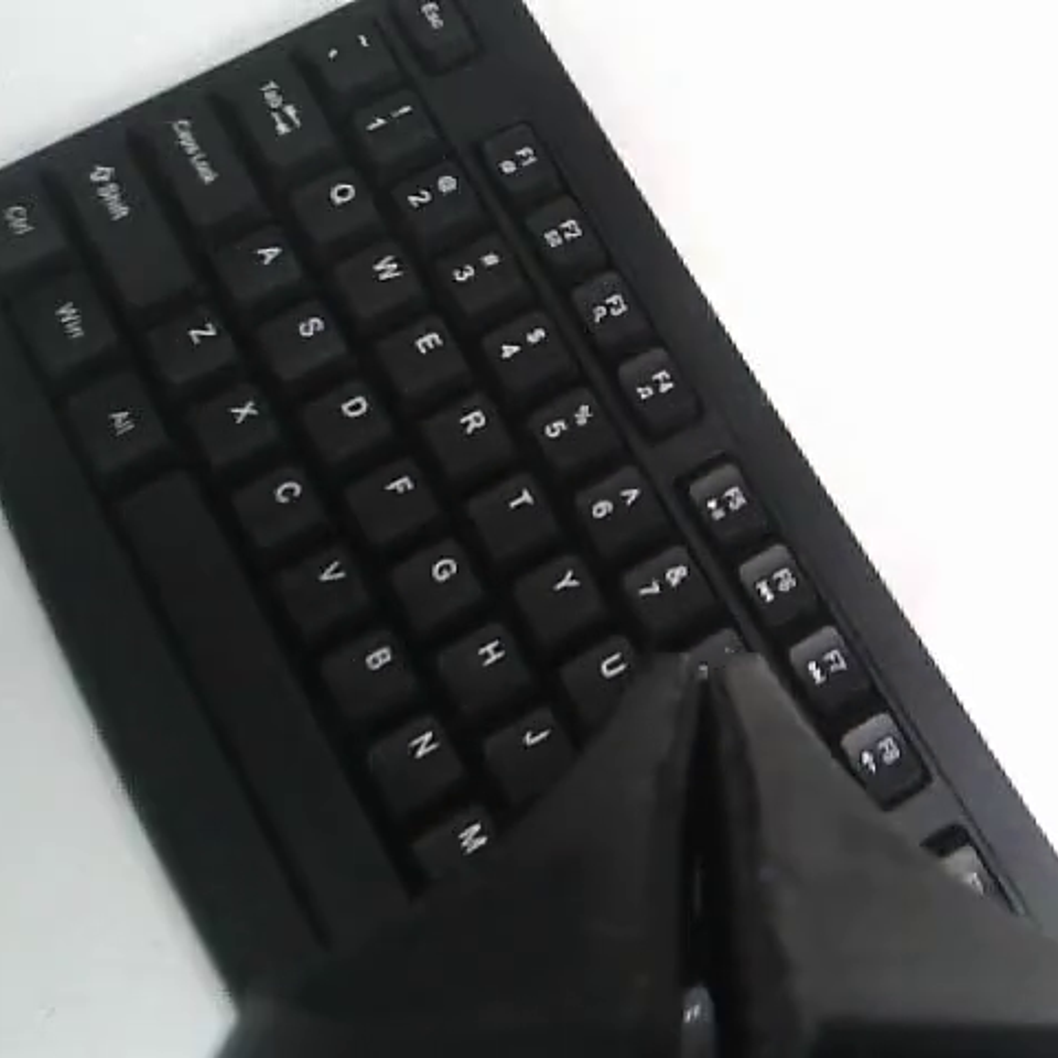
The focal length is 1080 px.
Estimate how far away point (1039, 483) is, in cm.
23.6
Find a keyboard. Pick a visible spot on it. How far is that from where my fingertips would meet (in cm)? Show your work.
Where the fingertips would meet: at (702, 790), depth ≈ 12.0 cm
Keyboard: at (384, 441), depth ≈ 21.7 cm
Ahead = object depth - fingertip depth = 21.7 - 12.0 = 9.7 cm
Right of the fingertips ≈ -6.2 cm
Down from the fingertips ≈ -4.2 cm
Total distance = √(ahead² + right² + down²) = √(9.7² + (-6.2)² + (-4.2)²) = 12.3 cm
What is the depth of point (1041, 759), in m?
0.222
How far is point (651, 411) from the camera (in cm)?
21.9
